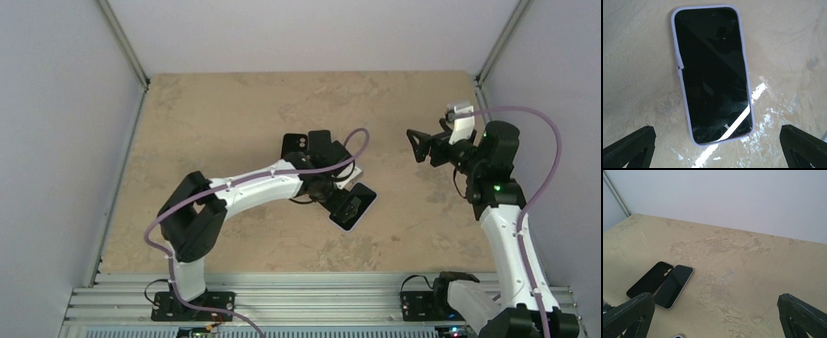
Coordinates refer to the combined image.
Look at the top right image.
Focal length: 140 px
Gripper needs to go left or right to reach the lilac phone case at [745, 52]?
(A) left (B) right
(B) right
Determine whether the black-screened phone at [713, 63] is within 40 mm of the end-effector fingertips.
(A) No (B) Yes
(A) No
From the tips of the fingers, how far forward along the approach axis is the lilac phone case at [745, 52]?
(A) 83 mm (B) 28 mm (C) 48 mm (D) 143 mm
(A) 83 mm
